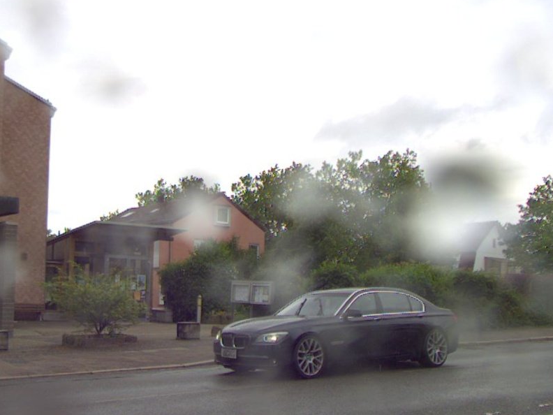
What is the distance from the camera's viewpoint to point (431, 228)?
160 feet

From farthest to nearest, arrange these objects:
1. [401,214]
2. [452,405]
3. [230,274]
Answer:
[401,214] > [230,274] > [452,405]

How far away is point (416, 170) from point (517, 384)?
195 feet

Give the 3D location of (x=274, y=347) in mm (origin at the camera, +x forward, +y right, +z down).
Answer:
(11712, -51, 2289)

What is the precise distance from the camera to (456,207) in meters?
51.4

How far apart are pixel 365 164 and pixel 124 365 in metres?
56.4

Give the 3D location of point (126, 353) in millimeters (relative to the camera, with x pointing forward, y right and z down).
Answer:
(13277, -2967, 2776)

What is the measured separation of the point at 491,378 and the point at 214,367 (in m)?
4.38

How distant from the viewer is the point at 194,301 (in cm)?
2907

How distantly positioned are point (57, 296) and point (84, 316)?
101 centimetres

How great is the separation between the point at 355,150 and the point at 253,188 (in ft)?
43.7

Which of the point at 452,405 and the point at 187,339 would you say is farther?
the point at 187,339

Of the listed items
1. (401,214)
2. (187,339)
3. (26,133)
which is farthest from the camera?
(401,214)

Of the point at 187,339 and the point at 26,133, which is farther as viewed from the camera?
the point at 26,133

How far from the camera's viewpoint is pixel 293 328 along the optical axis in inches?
456

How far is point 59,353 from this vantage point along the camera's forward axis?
504 inches

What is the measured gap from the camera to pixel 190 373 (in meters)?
10.9

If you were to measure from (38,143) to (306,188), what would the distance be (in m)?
27.3

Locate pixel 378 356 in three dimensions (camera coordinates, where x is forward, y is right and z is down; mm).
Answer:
(13896, 1939, 2830)

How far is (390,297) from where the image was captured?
1342 centimetres

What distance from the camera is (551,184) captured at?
193 ft

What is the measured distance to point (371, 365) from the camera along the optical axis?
1195 centimetres
